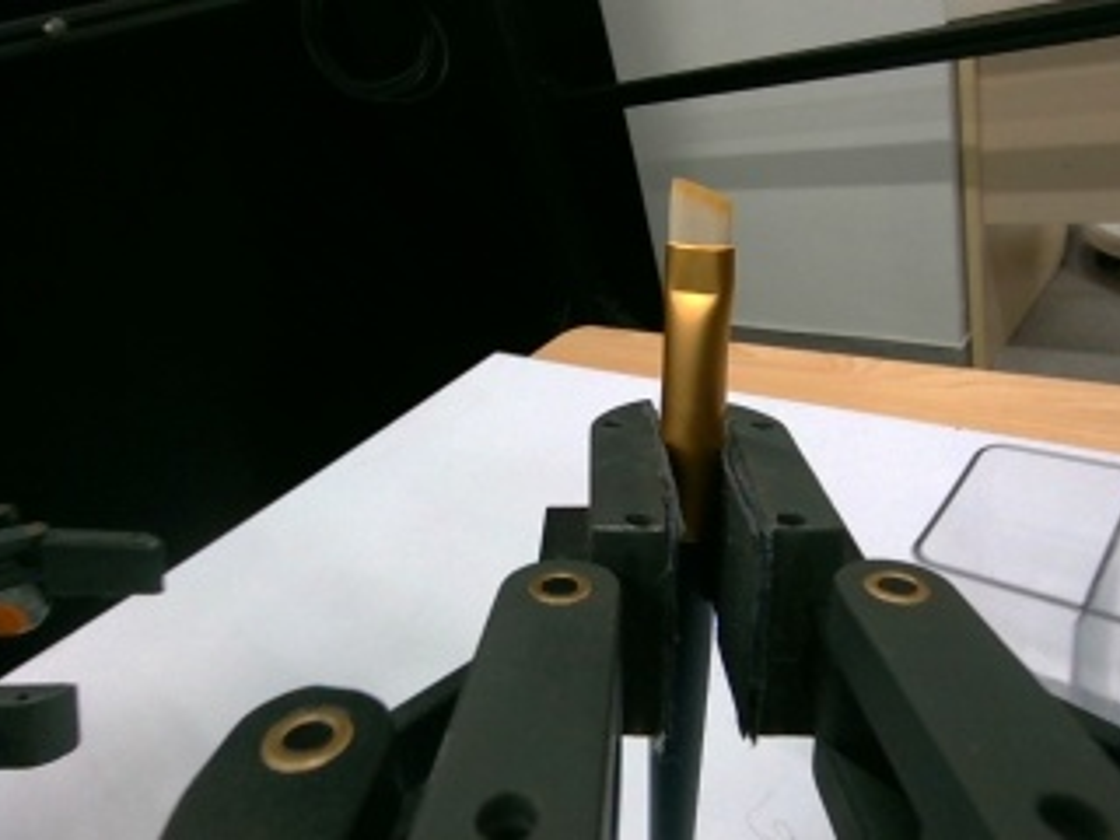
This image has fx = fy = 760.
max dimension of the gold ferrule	3.8 centimeters
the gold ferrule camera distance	8.9 centimeters
